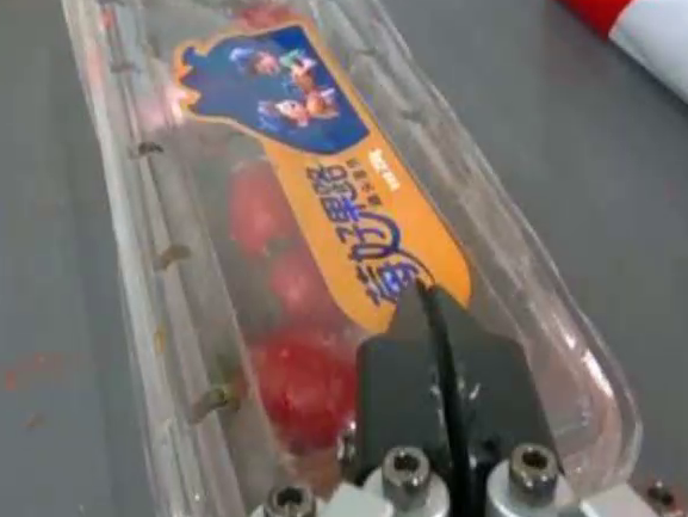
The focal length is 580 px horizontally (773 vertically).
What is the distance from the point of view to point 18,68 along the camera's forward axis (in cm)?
23.1

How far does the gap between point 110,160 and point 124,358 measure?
0.231 ft

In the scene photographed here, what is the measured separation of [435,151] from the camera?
245mm

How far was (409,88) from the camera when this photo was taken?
272mm

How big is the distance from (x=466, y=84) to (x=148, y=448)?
0.663ft

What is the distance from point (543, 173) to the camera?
0.247 m

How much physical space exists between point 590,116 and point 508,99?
0.141 feet

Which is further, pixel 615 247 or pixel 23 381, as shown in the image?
pixel 615 247

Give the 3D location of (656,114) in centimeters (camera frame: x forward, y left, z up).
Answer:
(29.8, -16.3, 5.6)

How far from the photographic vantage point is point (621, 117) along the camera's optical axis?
11.42 inches

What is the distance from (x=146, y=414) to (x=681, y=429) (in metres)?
0.160

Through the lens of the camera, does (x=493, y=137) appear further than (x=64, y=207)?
Yes

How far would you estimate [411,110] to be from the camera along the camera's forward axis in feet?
0.854

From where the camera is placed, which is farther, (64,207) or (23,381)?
(64,207)

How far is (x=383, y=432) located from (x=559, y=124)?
211 millimetres

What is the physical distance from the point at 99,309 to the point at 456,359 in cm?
10.6

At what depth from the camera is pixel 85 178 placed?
7.91 inches

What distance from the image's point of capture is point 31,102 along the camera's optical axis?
220 millimetres

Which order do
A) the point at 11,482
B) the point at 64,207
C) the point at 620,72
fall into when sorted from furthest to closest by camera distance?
1. the point at 620,72
2. the point at 64,207
3. the point at 11,482

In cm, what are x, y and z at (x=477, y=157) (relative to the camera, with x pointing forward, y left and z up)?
(24.4, -5.6, 3.2)

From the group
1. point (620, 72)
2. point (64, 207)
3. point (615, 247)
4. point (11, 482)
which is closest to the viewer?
point (11, 482)

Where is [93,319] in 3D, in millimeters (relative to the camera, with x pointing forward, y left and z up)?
(166, 70, -13)

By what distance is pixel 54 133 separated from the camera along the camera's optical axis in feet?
0.696
